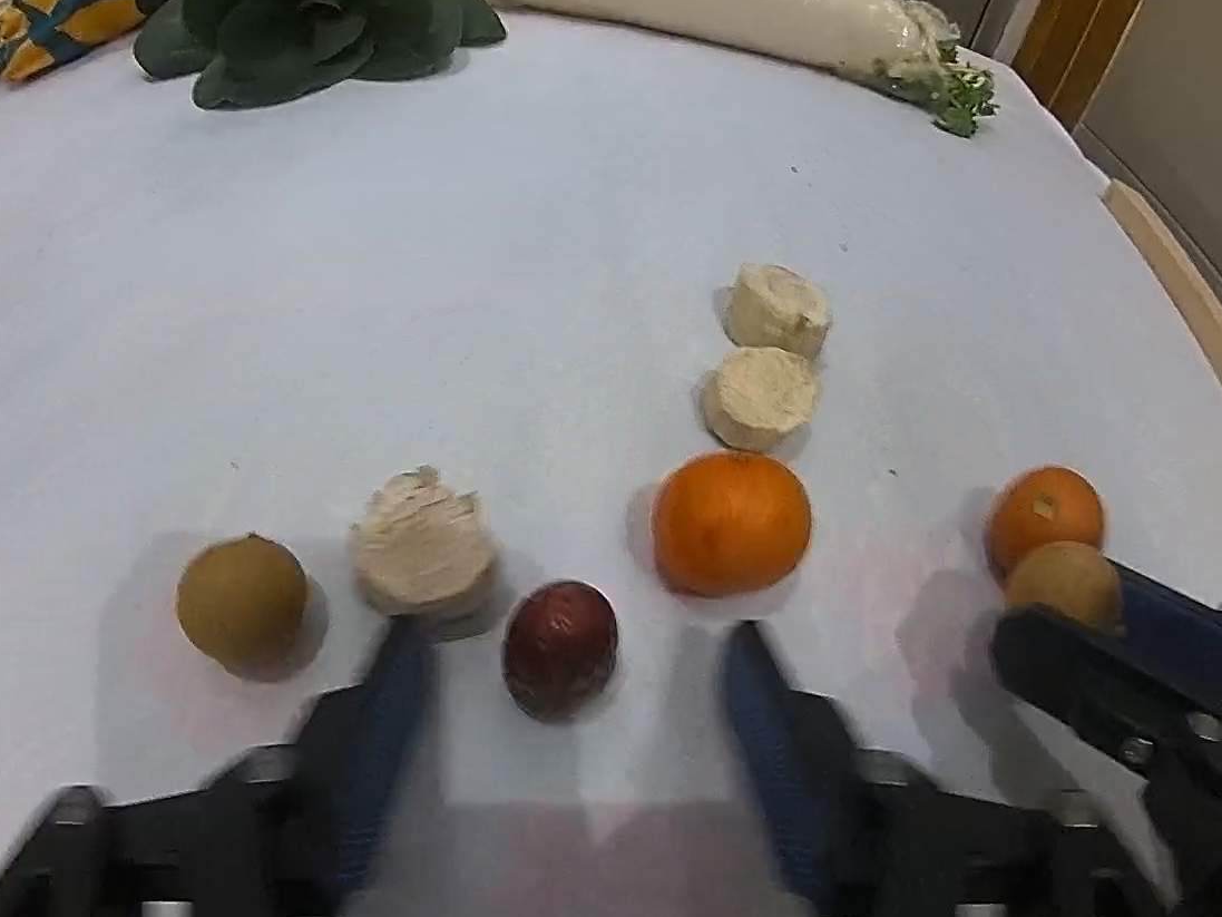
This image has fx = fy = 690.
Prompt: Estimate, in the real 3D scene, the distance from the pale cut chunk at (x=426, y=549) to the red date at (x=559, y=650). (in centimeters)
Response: 3.1cm.

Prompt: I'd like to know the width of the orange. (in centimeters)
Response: 3.2cm.

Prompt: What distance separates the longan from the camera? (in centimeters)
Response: 11.1cm.

